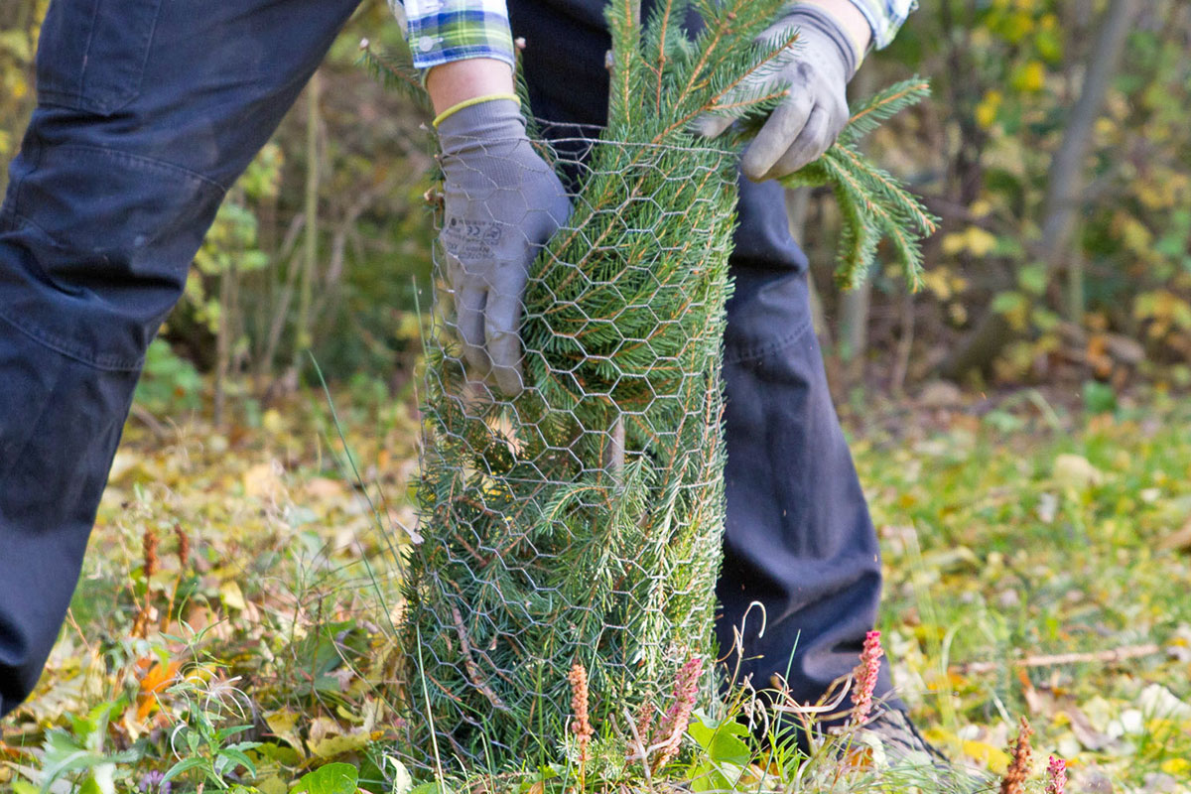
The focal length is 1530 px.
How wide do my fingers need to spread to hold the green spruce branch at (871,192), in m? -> 0.11
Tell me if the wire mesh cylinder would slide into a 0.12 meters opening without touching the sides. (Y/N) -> N
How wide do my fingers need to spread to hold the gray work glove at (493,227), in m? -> 0.10
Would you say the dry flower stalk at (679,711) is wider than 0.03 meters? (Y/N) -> N
